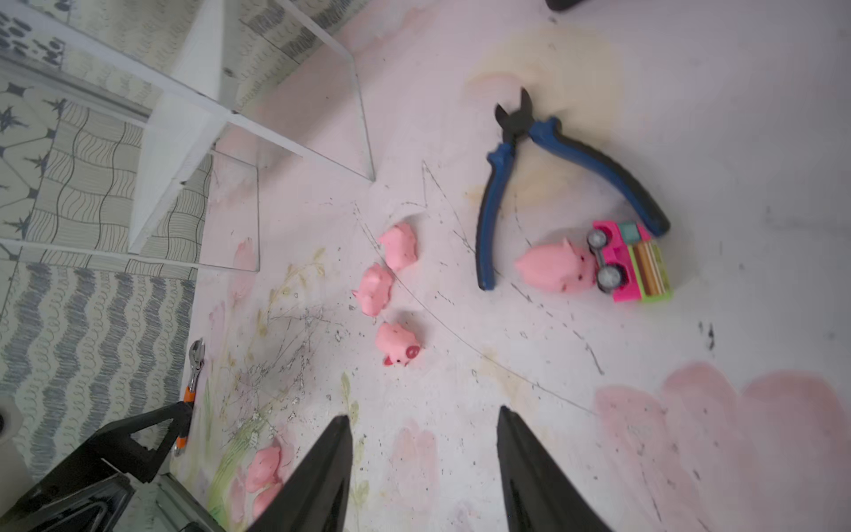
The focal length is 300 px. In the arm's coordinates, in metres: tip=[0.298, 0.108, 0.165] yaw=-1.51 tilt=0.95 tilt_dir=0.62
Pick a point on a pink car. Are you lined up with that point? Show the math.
Pink car: at (631, 262)
Going straight down, the gripper lands at: (545, 393)
Gap right in the image ≈ 0.062 m
Gap up in the image ≈ 0.069 m
Image right, in the arm's axes = (cos(yaw), sin(yaw)) = (cos(-1.51), sin(-1.51)) = (0.061, -0.998)
Image up, in the arm's axes = (-sin(yaw), cos(yaw)) = (0.998, 0.061)
Move = gap right × image right + gap up × image up = 0.062 × (0.061, -0.998) + 0.069 × (0.998, 0.061) = (0.073, -0.058) m
Target = tip + move = (0.298, 0.108) + (0.073, -0.058) = (0.371, 0.050) m
Length of the move = √(0.073² + (-0.058)²) = 0.093 m
Lined up (within 0.02 m)? 0.093 ≥ 0.02, so no
